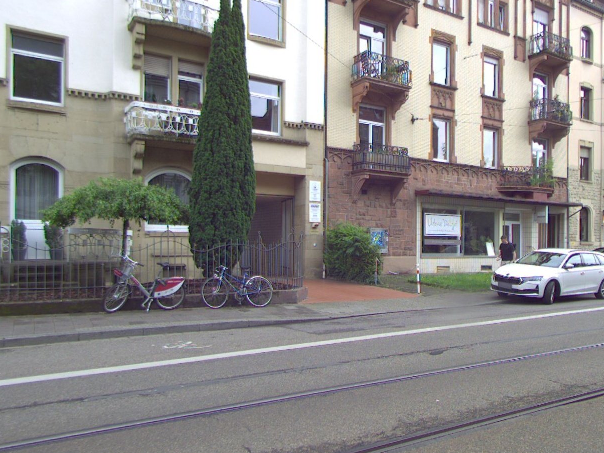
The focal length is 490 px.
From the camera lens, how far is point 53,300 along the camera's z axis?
31.9 feet

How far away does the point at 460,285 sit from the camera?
51.6 ft

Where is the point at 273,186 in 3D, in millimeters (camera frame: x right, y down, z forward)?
(-1109, -1485, 19483)

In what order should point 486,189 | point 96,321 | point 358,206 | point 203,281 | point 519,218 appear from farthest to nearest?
point 519,218 → point 486,189 → point 358,206 → point 203,281 → point 96,321

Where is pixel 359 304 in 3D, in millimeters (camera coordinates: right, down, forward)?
(1414, 1835, 11989)

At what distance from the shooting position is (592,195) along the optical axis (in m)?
29.1

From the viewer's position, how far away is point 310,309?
1111 cm

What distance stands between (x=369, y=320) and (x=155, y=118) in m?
10.4

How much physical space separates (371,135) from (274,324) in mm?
17477

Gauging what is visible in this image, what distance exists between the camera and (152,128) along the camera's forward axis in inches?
642

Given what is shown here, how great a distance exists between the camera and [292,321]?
9691 millimetres

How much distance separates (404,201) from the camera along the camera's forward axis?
21736 mm

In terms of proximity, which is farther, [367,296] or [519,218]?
[519,218]

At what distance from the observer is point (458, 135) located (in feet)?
77.5

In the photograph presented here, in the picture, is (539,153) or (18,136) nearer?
(18,136)

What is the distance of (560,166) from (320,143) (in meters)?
16.0

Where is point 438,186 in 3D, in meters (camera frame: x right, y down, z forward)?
(6.43, -1.78, 22.88)

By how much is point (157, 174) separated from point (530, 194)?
60.5 feet

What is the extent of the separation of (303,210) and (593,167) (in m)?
20.5

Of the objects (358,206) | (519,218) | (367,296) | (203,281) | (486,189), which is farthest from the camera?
(519,218)

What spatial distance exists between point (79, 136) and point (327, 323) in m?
10.6

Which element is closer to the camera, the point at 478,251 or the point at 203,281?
the point at 203,281

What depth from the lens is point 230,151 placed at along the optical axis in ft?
39.7
